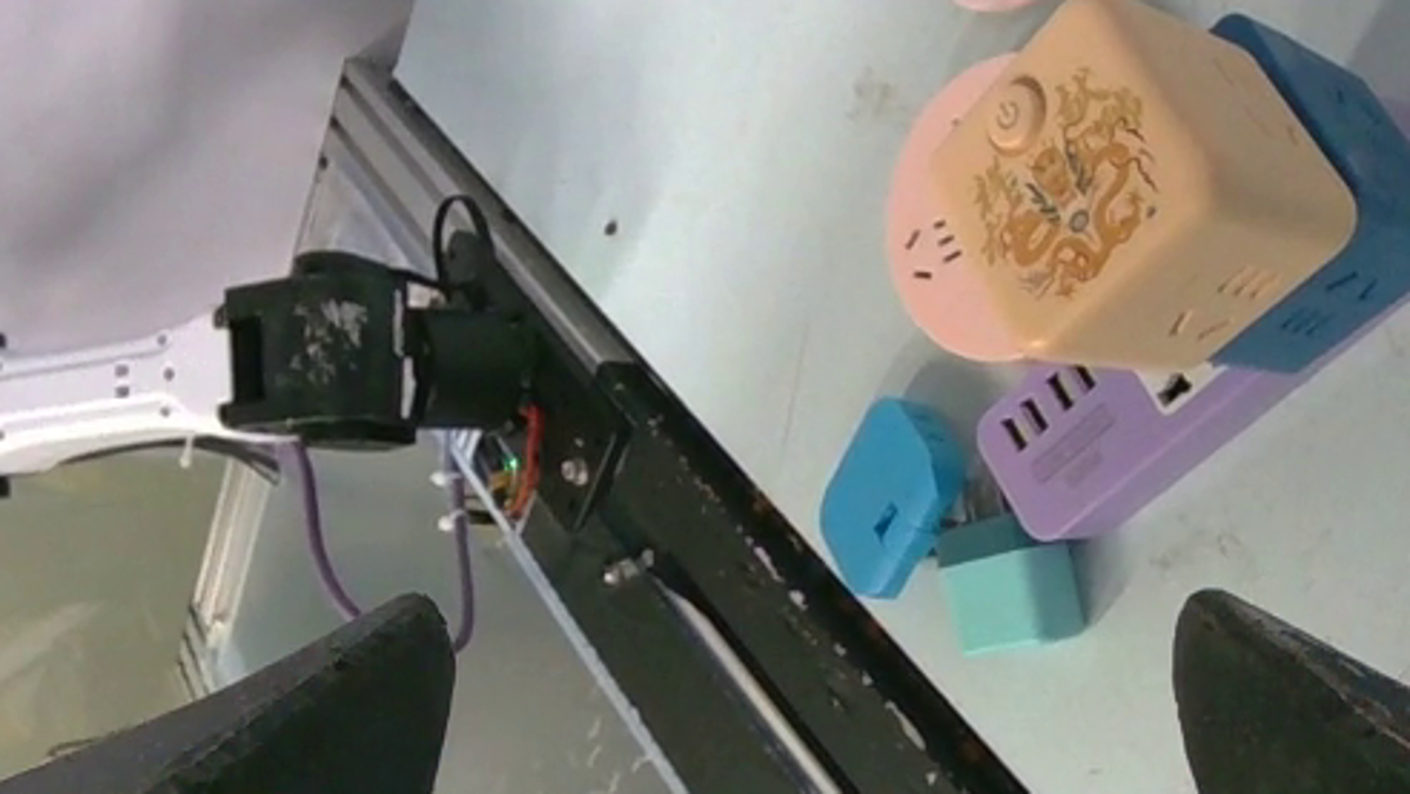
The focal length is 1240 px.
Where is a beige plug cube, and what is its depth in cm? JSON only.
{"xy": [1144, 193], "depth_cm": 22.5}
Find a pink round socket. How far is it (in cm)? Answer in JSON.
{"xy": [958, 319], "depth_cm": 41.7}
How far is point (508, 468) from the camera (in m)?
0.667
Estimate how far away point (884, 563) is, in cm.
44.2
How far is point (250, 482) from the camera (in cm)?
95.6
